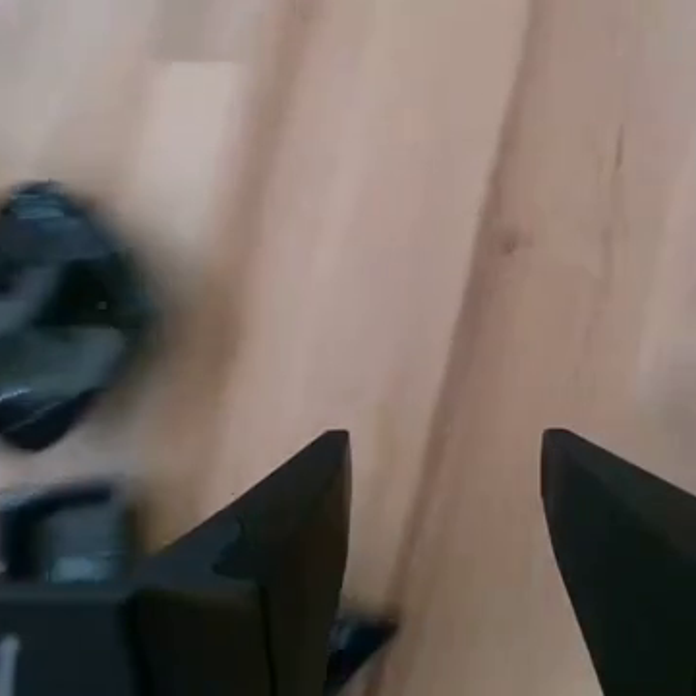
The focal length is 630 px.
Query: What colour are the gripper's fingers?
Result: The gripper's fingers are black.
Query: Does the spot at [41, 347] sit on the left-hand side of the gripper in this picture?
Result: Yes.
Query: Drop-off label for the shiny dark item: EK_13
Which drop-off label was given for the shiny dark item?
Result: The drop-off label given is EK_13.
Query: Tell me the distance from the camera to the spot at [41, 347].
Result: About 198 mm.
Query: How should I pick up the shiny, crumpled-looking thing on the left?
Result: Gently, with a light pinch.
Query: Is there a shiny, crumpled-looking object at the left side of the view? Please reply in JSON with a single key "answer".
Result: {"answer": "yes"}
